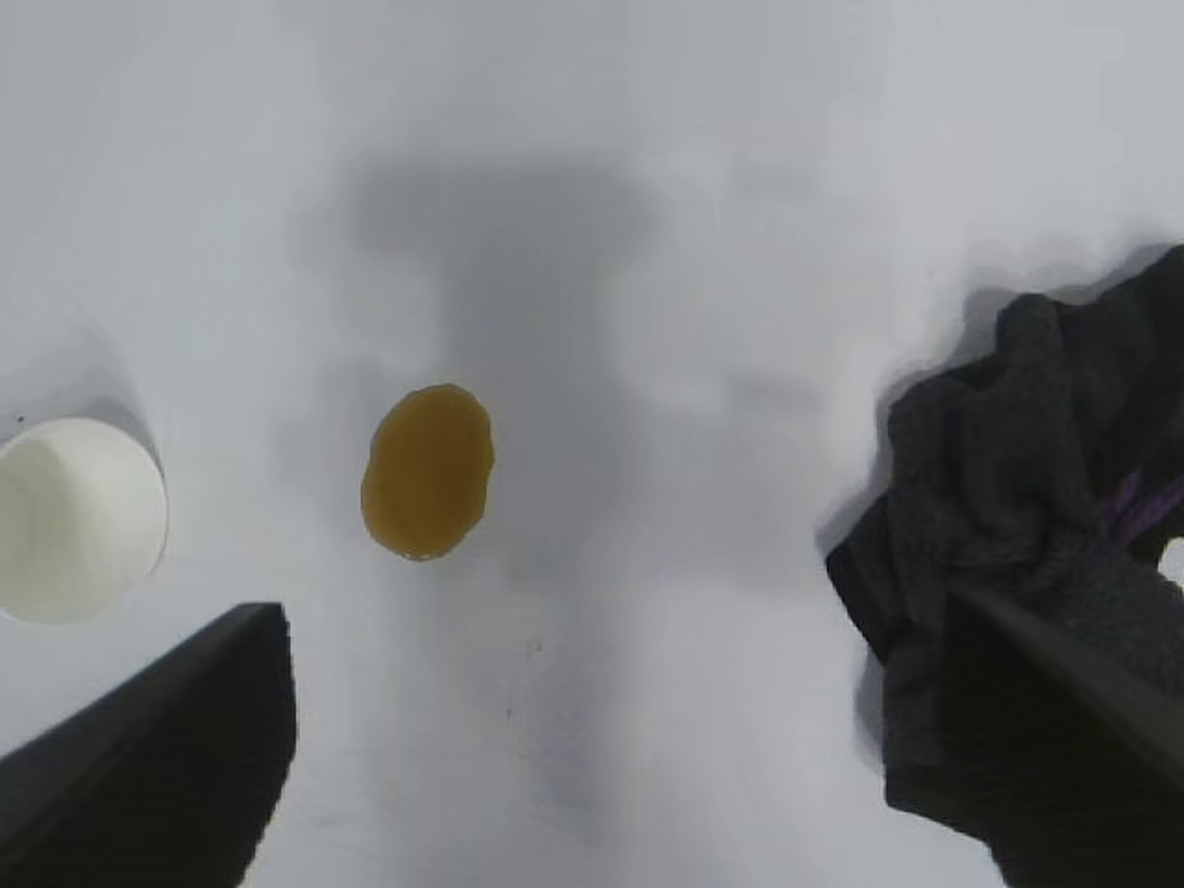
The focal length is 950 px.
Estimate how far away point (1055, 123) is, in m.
0.231
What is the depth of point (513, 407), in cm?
27.6
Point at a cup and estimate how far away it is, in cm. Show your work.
Pixel: (84, 504)
Opposite edges: (84, 419), (84, 618)
Apparent size = 618 - 419 = 199 px
True size ≈ 6.8 cm
Distance = focal length · true size / apparent size = 950 · 6.8 / 199 = 32.5 cm
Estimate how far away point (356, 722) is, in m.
0.287
